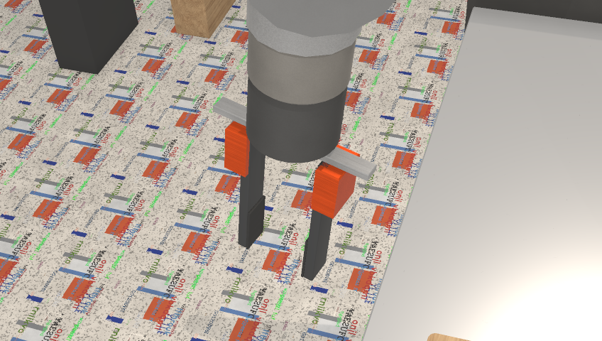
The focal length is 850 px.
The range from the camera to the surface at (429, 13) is 294 cm.
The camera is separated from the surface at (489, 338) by 89 cm.
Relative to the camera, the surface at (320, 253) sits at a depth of 64 cm.
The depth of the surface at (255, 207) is 65 cm.
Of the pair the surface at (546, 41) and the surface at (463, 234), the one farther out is the surface at (546, 41).
